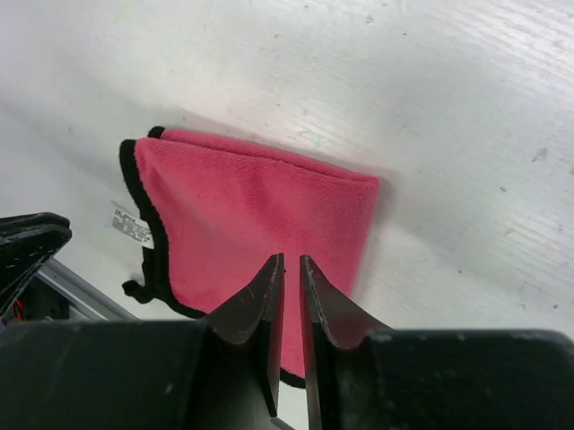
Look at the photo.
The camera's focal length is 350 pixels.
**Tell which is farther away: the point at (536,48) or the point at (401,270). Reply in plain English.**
Between the point at (401,270) and the point at (536,48), the one that lies farther from the camera is the point at (401,270).

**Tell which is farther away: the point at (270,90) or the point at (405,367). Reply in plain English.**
Between the point at (405,367) and the point at (270,90), the one that lies farther from the camera is the point at (270,90).

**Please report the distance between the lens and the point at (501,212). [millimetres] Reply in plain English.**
The camera depth at the point at (501,212) is 166 millimeters.

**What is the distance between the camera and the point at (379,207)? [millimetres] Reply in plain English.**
The camera is separated from the point at (379,207) by 190 millimeters.

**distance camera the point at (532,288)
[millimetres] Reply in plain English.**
The point at (532,288) has a depth from the camera of 174 millimeters.

